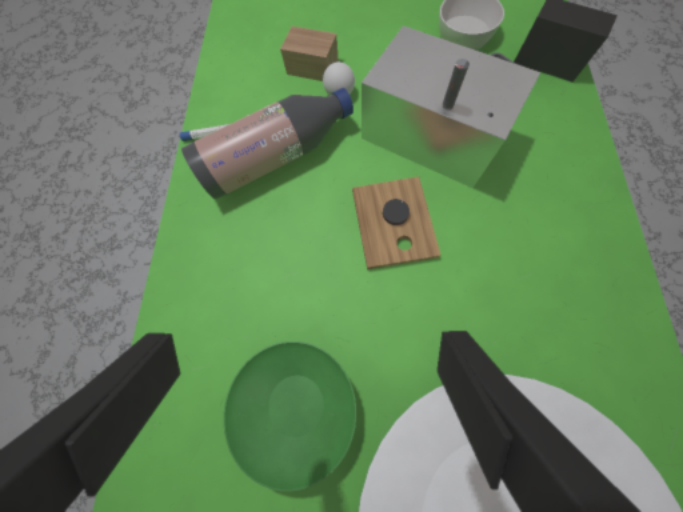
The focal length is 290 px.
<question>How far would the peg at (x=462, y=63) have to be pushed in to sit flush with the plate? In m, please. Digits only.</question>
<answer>0.041</answer>
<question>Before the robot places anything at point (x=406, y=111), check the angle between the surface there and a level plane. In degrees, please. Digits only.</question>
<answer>90</answer>
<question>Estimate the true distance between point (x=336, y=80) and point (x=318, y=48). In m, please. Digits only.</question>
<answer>0.056</answer>
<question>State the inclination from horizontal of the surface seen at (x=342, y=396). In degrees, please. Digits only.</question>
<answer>43</answer>
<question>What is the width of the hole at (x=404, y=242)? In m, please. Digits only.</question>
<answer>0.017</answer>
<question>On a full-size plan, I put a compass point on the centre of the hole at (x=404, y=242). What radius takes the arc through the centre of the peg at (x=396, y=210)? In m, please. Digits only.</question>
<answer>0.035</answer>
